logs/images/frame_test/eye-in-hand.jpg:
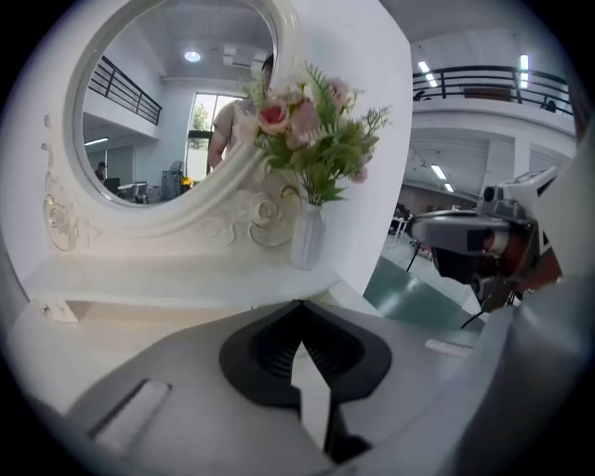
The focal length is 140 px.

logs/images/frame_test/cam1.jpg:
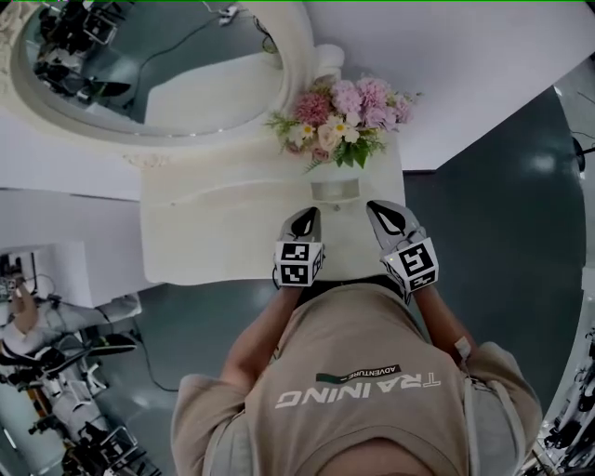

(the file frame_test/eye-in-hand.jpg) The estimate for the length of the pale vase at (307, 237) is 12.3 centimeters.
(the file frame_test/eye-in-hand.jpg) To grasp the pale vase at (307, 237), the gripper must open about 5.3 centimeters.
